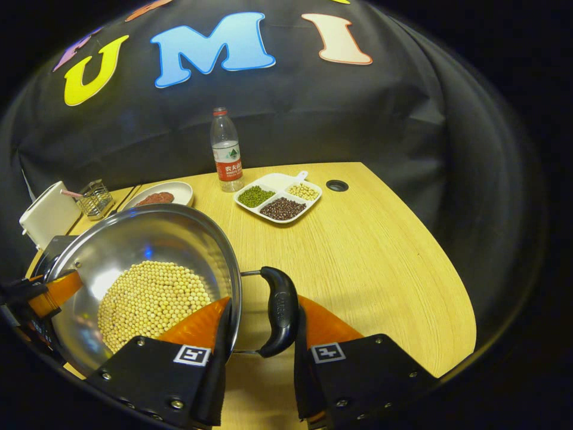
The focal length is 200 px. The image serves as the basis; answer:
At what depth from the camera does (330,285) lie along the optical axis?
249 millimetres

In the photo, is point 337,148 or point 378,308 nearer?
point 378,308

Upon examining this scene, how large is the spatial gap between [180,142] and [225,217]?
32.2 centimetres

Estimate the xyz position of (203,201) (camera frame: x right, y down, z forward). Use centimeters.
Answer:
(-19.7, -3.8, 42.5)

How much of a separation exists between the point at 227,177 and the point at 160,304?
0.345 meters

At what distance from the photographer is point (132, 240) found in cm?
19.1

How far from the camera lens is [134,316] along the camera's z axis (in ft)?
0.429

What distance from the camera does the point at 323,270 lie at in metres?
0.271

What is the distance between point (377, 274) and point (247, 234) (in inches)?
9.24

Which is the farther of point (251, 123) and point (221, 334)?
point (251, 123)

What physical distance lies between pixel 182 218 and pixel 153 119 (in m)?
0.473

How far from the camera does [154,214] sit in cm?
19.1

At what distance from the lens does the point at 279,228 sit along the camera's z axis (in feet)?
1.142

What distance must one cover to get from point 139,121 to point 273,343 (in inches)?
25.86

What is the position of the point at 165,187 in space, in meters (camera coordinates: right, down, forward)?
(-0.328, -0.090, 0.442)

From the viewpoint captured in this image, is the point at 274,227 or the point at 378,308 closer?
the point at 378,308

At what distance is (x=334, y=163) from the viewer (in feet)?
1.878

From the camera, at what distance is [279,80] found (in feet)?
1.300

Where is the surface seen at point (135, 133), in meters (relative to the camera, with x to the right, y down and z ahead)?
(-0.448, -0.296, 0.400)

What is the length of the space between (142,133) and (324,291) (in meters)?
0.653

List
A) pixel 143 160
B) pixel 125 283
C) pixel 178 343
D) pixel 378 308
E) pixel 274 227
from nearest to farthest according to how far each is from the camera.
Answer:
pixel 178 343, pixel 125 283, pixel 378 308, pixel 274 227, pixel 143 160

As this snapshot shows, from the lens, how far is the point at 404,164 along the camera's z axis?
570mm

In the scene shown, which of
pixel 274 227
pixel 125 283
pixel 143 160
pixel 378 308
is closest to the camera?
pixel 125 283
